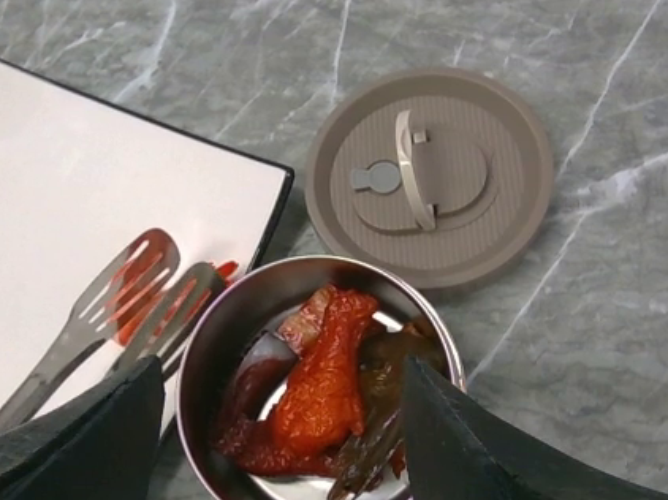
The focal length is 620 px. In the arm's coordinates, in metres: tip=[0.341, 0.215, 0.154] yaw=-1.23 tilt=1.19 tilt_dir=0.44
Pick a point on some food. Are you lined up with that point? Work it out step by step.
Food: pixel (331, 428)
Where the gripper would land, going straight down: (344, 418)
Offset right in the picture ≈ -0.005 m
Offset up in the picture ≈ -0.003 m
Picture right, in the arm's axes = (cos(yaw), sin(yaw)) = (cos(-1.23), sin(-1.23)) = (0.334, -0.942)
Picture up, in the arm's axes = (-sin(yaw), cos(yaw)) = (0.942, 0.334)
Move = offset right * picture right + offset up * picture up = -0.005 * (0.334, -0.942) + (-0.003) * (0.942, 0.334) = (-0.004, 0.004) m
New position = tip + move = (0.341, 0.215) + (-0.004, 0.004) = (0.337, 0.219) m
Length of the move = sqrt((-0.004)^2 + 0.004^2) = 0.006 m
Lined up (within 0.02 m)? 0.006 < 0.02, so yes
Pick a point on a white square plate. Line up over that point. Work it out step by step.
White square plate: pixel (43, 178)
Where the gripper would land, going straight down: (344, 418)
Offset right in the picture ≈ -0.170 m
Offset up in the picture ≈ 0.137 m
Picture right, in the arm's axes = (cos(yaw), sin(yaw)) = (cos(-1.23), sin(-1.23)) = (0.334, -0.942)
Picture up, in the arm's axes = (-sin(yaw), cos(yaw)) = (0.942, 0.334)
Move = offset right * picture right + offset up * picture up = -0.170 * (0.334, -0.942) + 0.137 * (0.942, 0.334) = (0.072, 0.206) m
New position = tip + move = (0.341, 0.215) + (0.072, 0.206) = (0.413, 0.421) m
Length of the move = sqrt(0.072^2 + 0.206^2) = 0.218 m
Lined up before moving (within 0.02 m)? 0.218 >= 0.02, so no
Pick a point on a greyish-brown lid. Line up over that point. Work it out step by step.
Greyish-brown lid: pixel (431, 178)
Where the gripper would land, going straight down: (344, 418)
Offset right in the picture ≈ 0.037 m
Offset up in the picture ≈ 0.114 m
Picture right, in the arm's axes = (cos(yaw), sin(yaw)) = (cos(-1.23), sin(-1.23)) = (0.334, -0.942)
Picture up, in the arm's axes = (-sin(yaw), cos(yaw)) = (0.942, 0.334)
Move = offset right * picture right + offset up * picture up = 0.037 * (0.334, -0.942) + 0.114 * (0.942, 0.334) = (0.120, 0.003) m
New position = tip + move = (0.341, 0.215) + (0.120, 0.003) = (0.461, 0.218) m
Length of the move = sqrt(0.120^2 + 0.003^2) = 0.120 m
Lined up before moving (within 0.02 m)? 0.120 >= 0.02, so no
